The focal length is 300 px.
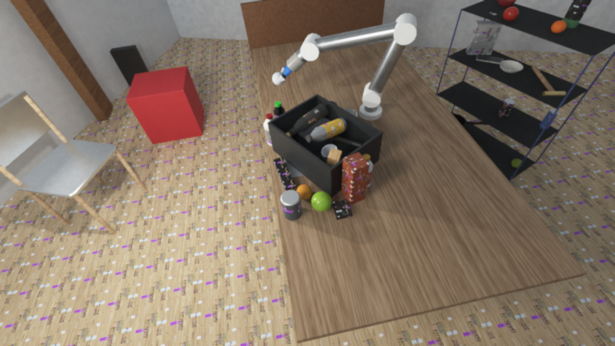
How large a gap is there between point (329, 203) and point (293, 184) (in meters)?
0.188

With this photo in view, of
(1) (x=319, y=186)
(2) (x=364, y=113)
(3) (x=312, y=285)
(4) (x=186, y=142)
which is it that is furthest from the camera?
(4) (x=186, y=142)

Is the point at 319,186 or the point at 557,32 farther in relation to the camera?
the point at 557,32

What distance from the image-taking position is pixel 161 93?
236.2cm

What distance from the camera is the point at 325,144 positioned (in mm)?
1388

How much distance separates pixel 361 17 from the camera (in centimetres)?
216.7

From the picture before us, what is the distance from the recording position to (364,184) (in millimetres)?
1165

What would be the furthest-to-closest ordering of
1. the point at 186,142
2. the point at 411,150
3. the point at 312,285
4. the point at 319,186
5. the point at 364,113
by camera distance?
1. the point at 186,142
2. the point at 364,113
3. the point at 411,150
4. the point at 319,186
5. the point at 312,285

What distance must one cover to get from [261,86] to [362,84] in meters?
0.601

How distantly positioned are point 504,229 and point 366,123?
25.75 inches

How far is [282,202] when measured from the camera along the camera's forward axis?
3.696 ft

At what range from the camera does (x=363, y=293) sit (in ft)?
3.259

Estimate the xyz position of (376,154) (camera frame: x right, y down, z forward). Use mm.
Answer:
(301, -79, 1328)

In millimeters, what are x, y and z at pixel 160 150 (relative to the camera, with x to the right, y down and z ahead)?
(-1266, -193, 2630)

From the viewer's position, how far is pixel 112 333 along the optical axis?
5.450 feet

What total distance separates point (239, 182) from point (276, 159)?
1.030m

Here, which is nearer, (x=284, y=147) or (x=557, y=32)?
(x=284, y=147)

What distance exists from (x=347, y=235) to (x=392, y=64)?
2.542 feet

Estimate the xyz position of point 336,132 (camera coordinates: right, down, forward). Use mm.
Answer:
(127, -178, 1326)

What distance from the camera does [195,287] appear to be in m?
1.804

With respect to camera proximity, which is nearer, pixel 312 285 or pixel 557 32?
pixel 312 285

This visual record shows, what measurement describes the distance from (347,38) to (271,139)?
56.0 centimetres

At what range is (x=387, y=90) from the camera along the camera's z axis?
1.737 m
